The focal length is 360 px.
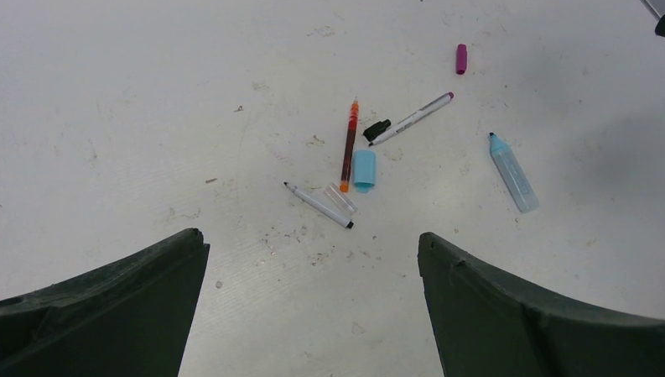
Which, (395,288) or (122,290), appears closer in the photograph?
(122,290)

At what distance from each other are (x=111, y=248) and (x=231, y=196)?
0.125 metres

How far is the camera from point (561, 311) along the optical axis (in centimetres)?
7.0

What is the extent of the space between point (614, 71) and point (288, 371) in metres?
0.590

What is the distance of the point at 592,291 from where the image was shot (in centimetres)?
40.5

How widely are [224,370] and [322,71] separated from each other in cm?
34.8

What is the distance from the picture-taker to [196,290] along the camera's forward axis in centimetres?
13.8

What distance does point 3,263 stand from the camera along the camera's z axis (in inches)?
12.90

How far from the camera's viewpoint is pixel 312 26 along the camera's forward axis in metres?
0.476

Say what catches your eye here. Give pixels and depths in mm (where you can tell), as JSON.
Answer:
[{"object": "red pen", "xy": [349, 145], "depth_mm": 415}, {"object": "clear cap", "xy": [340, 198]}, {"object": "stubby light-blue cap", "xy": [363, 170], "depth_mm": 397}, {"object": "small black cap", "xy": [376, 129], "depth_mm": 425}]

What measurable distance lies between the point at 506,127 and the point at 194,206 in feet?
1.269

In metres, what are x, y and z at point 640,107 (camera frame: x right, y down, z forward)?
(0.425, -0.111, 0.511)

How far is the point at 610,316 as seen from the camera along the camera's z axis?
68 mm

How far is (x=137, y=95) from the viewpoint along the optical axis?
407mm

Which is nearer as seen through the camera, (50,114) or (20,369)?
(20,369)

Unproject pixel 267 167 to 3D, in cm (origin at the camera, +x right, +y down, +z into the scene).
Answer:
(-7.3, -2.3, 40.0)

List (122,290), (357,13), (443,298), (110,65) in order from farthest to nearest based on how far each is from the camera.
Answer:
1. (357,13)
2. (110,65)
3. (443,298)
4. (122,290)

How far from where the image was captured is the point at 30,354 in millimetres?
60
